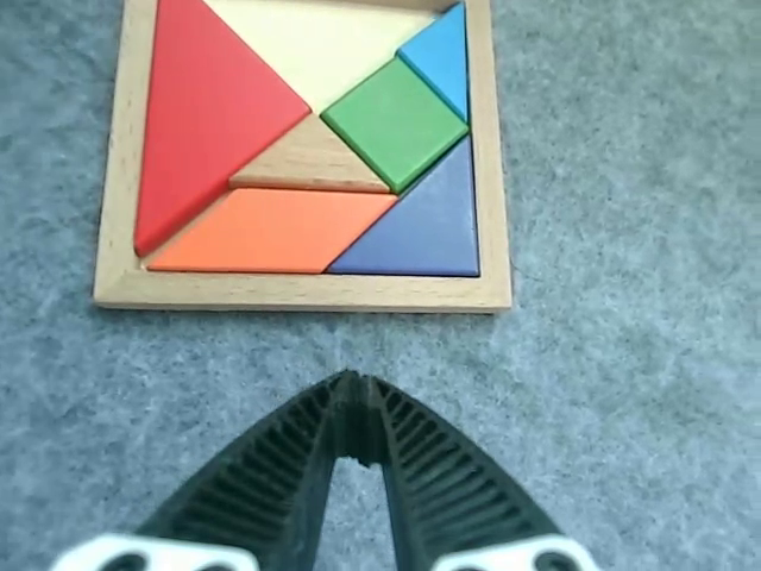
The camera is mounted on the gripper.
The green square measures 3.6 centimetres across.
In this image, the depth of the red triangle near <208, 106> is roughly 16.8 centimetres.
The green square sits 17.7 centimetres from the camera.
Depth-wise, of the orange parallelogram and the light blue triangle near <439, 54>, the nearer is the orange parallelogram.
